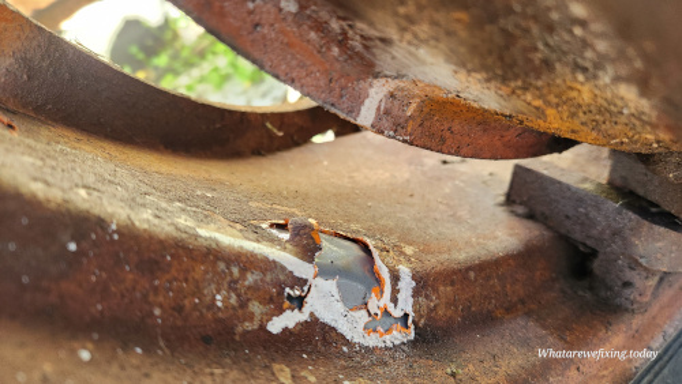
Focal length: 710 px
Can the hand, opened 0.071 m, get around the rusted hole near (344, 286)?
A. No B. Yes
B.
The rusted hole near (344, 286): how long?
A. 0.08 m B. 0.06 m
B.
